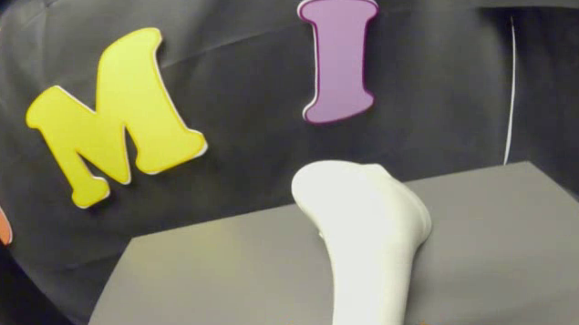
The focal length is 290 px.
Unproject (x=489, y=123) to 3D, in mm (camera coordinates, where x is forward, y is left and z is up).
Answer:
(546, -432, 124)

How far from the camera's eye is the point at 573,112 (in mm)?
295

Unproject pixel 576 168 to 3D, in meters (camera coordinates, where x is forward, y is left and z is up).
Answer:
(0.309, -0.457, 0.020)

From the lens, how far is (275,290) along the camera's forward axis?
0.200 metres

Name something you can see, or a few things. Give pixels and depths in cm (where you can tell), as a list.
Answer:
- black cloth wall (242,76): 51.5 cm
- white garment steamer (361,295)
- thin white cord (510,121)
- grey tabletop (543,268): 13.5 cm

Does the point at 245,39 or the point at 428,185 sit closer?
the point at 428,185

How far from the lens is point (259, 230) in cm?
28.3

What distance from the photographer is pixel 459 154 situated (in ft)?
1.993

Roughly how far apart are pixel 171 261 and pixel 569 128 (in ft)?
1.983

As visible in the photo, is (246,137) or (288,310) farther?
(246,137)

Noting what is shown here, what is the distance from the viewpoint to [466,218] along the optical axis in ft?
0.708

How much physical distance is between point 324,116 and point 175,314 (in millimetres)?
489

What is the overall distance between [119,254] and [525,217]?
767mm

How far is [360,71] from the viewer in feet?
1.855

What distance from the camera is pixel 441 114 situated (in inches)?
22.52

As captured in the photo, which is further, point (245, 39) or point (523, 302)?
point (245, 39)

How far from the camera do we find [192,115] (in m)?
0.517

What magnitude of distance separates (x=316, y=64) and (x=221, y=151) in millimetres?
260
